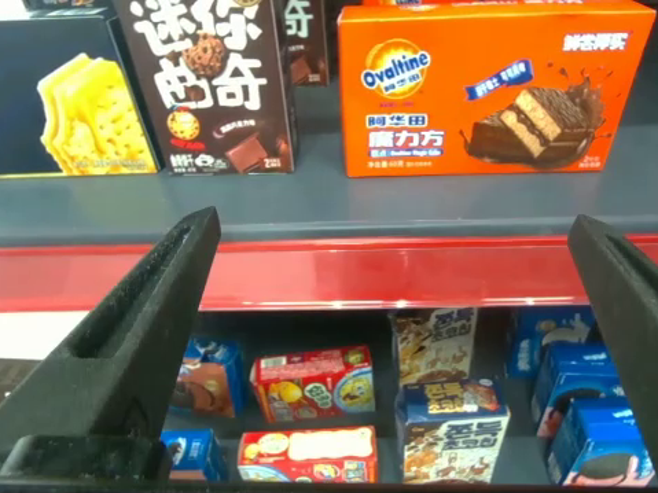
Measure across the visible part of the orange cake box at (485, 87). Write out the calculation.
Actual span ≈ 17.5 cm
Opposite edges: (342, 90), (630, 84)
Apparent span = √((630 - 342)² + (90 - 84)²) = 288 px
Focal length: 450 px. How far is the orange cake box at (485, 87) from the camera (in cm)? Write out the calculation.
Distance = focal length × actual span / apparent span = 450 × 17.5 / 288 = 27.3 cm
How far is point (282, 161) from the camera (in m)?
0.316
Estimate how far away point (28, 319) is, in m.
0.283
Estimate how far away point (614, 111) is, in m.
0.285
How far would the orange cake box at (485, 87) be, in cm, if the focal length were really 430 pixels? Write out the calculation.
Distance = focal length × actual span / apparent span = 430 × 17.5 / 288 = 26.1 cm
